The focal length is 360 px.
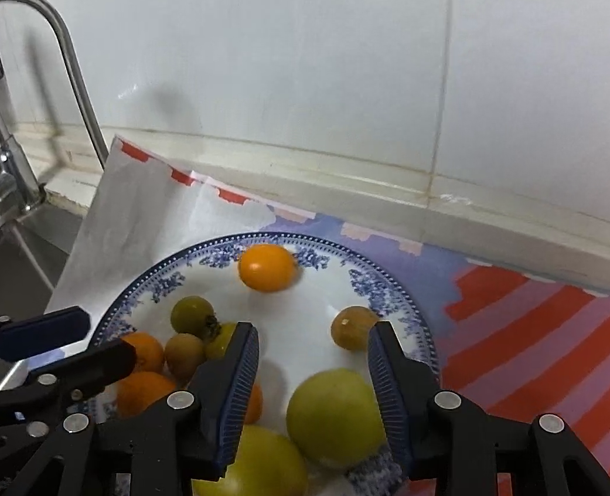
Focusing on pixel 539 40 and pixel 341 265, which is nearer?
pixel 539 40

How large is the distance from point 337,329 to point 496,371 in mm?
104

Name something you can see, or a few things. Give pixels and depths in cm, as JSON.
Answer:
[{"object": "blue-and-white plate", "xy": [402, 301], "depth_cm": 22.2}, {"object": "small orange", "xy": [267, 267], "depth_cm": 23.4}, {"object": "striped cloth", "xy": [572, 336], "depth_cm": 19.5}]

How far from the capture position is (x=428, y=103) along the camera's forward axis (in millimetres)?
204

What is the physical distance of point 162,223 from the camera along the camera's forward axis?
0.925ft

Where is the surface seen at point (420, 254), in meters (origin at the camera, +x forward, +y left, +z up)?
(0.253, -0.084, -0.005)

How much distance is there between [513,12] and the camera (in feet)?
0.461

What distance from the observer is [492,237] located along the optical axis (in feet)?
0.755

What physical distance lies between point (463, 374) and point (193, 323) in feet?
0.546

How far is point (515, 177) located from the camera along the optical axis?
20.9cm

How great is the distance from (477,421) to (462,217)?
0.621ft

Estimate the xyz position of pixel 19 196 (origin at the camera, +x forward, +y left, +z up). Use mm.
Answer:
(379, 394, 67)

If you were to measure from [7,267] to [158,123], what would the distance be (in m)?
0.261

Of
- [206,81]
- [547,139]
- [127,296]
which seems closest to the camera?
[547,139]

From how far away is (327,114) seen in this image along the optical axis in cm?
24.2

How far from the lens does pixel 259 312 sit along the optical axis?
0.235m

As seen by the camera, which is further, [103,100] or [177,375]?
[103,100]

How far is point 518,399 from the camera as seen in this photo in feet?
0.571
